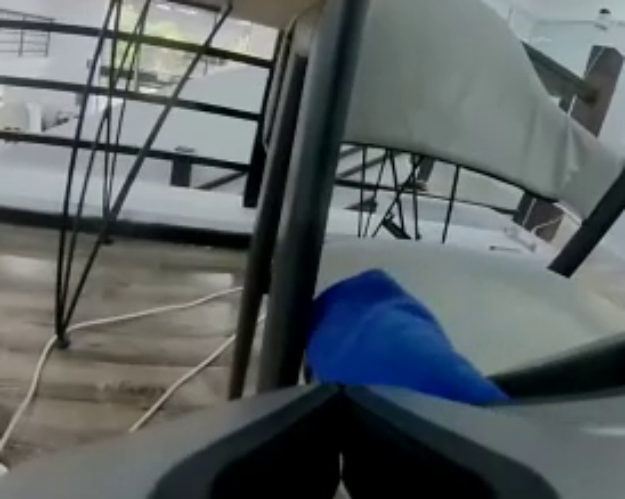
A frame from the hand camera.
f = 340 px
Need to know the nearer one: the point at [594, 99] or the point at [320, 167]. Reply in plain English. Of the point at [594, 99] and the point at [320, 167], the shallower in depth is the point at [320, 167].
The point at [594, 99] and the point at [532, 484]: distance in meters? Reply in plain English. The Euclidean distance from the point at [594, 99] to the point at [532, 484] measures 2.140 m.
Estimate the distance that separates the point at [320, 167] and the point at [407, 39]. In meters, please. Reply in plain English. The estimated distance from the point at [407, 39] to the point at [320, 167] is 0.358 m.
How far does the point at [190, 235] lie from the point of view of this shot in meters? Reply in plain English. The z-distance from the camera to the point at [190, 235] is 1.090 m.
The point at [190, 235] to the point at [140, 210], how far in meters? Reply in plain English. Going straight from the point at [190, 235] to the point at [140, 210] covers 0.181 m.
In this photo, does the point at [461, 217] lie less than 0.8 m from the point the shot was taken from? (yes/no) no
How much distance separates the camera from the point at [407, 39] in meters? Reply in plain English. Seen from the camera, the point at [407, 39] lies at a depth of 0.390 m.
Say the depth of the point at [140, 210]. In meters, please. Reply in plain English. In camera coordinates, the point at [140, 210] has a depth of 1.038 m.
